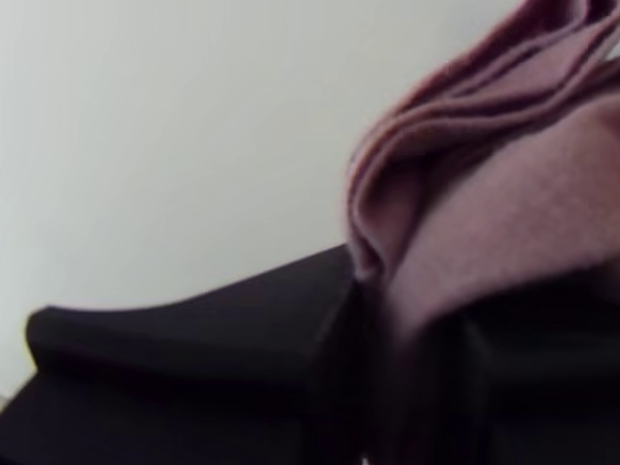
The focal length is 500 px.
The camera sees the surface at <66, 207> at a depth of 0.472 m.
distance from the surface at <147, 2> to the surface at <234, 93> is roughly 0.090 m
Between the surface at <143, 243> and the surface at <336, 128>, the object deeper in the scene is the surface at <143, 243>.
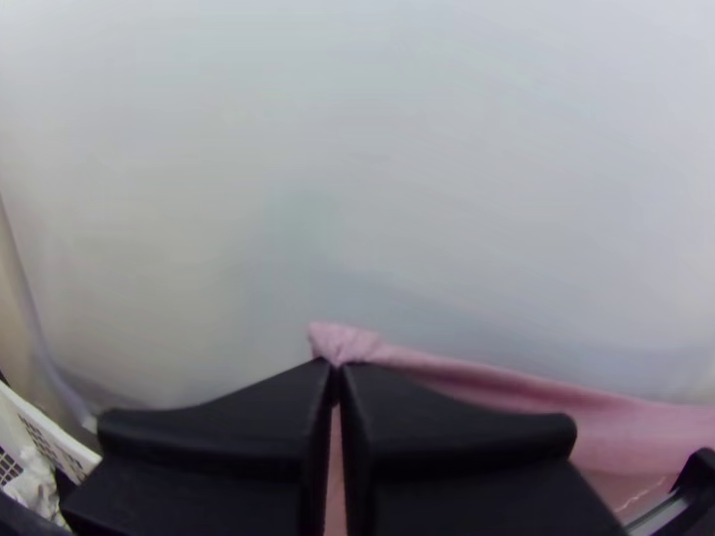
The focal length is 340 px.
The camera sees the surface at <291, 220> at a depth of 0.344 m.
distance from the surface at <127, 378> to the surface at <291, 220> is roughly 0.491 m
